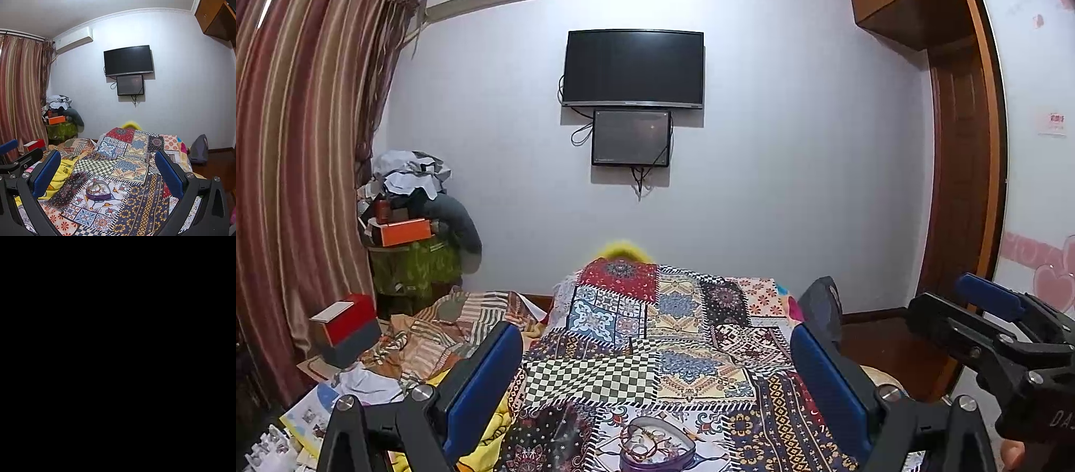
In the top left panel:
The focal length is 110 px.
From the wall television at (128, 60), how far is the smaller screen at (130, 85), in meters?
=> about 0.37 m
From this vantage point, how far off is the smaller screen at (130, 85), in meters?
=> about 1.55 m
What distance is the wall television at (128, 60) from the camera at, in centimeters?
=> about 147 cm
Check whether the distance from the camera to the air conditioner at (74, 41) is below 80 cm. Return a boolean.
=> false
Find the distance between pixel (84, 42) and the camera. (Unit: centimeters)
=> about 164 cm
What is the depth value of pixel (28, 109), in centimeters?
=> about 146 cm
